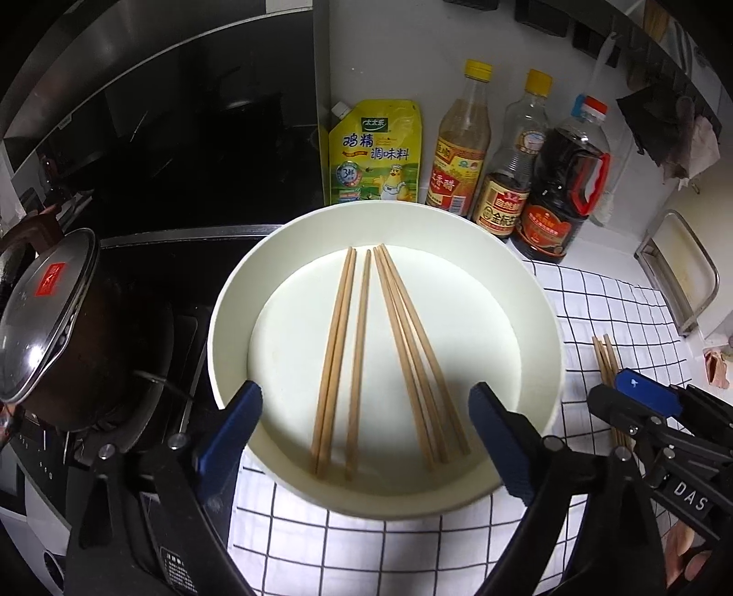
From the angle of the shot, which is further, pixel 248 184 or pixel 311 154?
pixel 248 184

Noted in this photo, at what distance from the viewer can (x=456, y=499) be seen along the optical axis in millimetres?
139

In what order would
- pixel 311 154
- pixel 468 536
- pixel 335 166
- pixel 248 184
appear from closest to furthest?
pixel 468 536 < pixel 311 154 < pixel 248 184 < pixel 335 166

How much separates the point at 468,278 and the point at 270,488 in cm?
29.3

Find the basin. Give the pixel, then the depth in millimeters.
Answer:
[390,358], 245 millimeters

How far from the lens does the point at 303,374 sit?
234mm

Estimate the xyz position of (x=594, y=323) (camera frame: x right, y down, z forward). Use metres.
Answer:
(0.323, 0.022, 0.299)

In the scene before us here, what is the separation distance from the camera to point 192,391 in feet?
0.778

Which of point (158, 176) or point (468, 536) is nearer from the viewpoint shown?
point (468, 536)

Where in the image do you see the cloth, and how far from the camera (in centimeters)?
(579,336), 28.7 centimeters

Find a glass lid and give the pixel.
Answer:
[46, 312]

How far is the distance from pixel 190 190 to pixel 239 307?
0.237 metres

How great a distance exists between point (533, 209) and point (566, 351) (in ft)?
0.639

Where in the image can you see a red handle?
(601, 184)

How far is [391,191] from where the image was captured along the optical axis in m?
0.366

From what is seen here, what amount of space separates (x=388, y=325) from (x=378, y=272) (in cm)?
6.6

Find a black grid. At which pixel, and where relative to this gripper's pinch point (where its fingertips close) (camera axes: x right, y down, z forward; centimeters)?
(604, 302), offset (35.9, -4.3, 17.9)

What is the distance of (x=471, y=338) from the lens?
0.260m

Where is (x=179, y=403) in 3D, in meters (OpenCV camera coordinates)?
(-0.182, 0.093, 0.219)

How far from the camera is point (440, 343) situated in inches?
10.10

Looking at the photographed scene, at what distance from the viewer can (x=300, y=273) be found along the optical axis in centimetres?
29.9

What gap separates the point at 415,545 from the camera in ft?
0.547
